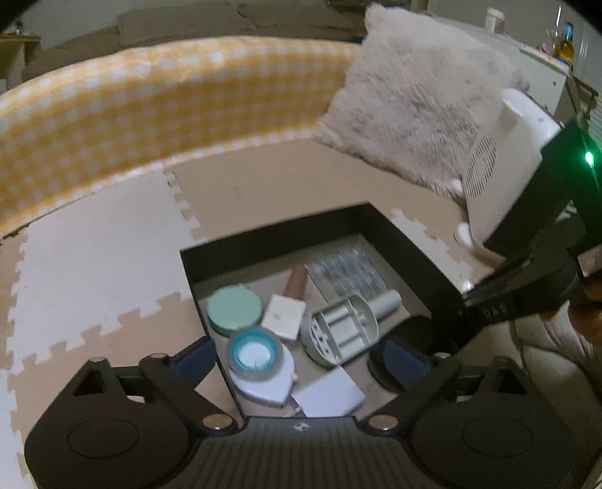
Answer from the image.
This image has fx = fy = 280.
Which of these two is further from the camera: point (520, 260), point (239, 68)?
Point (239, 68) is deeper.
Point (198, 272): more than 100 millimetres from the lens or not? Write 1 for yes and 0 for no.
1
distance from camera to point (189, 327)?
Roughly 246 millimetres from the viewpoint.
